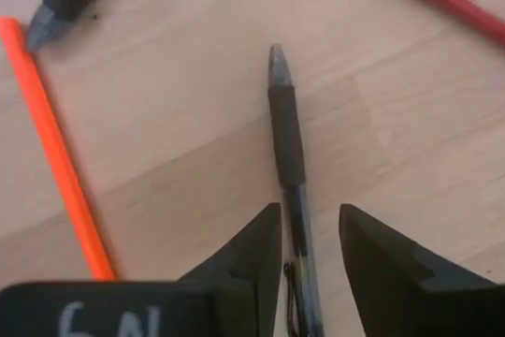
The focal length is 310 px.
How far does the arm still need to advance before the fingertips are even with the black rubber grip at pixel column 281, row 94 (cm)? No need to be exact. 3 cm
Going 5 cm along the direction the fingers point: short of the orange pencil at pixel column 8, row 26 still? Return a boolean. False
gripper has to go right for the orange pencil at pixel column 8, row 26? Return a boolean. False
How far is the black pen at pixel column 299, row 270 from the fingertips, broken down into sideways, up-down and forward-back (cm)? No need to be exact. Left 0 cm, then down 3 cm, then forward 1 cm
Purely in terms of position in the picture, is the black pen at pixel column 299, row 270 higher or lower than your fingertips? Lower
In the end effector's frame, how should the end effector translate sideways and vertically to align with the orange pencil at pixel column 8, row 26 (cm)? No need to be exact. Left 11 cm, then up 7 cm
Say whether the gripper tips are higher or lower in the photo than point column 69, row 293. Higher
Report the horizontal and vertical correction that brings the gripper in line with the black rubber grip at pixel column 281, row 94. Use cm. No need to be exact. Left 1 cm, then up 4 cm
